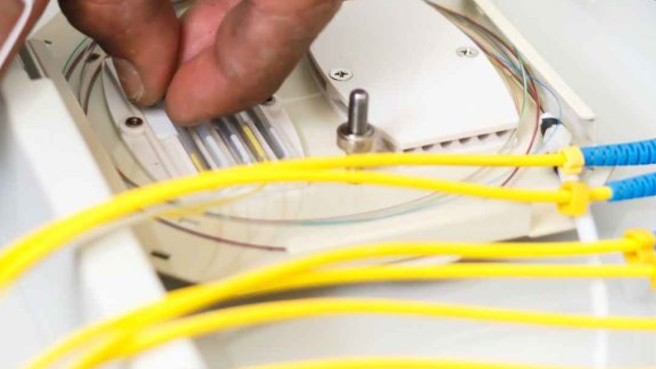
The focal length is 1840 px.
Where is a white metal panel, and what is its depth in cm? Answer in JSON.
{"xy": [412, 71], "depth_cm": 51.5}
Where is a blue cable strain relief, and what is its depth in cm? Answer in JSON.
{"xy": [644, 152], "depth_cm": 47.1}
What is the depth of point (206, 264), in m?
0.45
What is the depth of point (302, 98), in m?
0.52
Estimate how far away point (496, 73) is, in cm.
51.4
